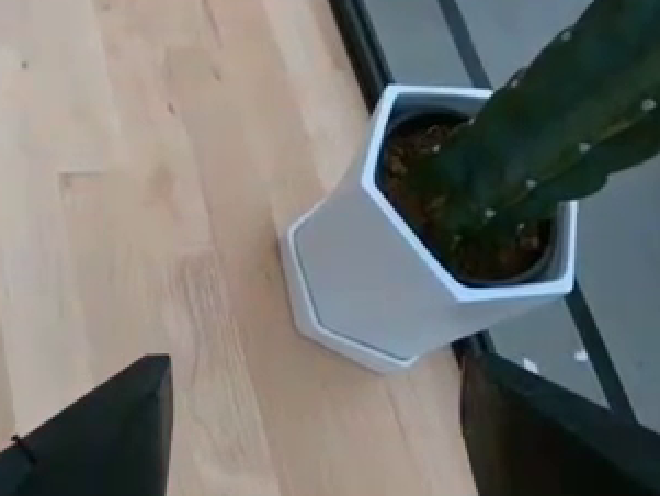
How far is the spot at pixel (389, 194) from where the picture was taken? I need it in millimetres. 385 mm
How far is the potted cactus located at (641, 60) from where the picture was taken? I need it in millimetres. 289 mm
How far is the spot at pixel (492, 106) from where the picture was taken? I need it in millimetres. 344 mm
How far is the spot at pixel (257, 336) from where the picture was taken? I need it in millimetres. 450 mm
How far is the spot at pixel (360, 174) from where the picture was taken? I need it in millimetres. 365 mm
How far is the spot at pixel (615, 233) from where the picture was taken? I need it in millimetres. 2068 mm
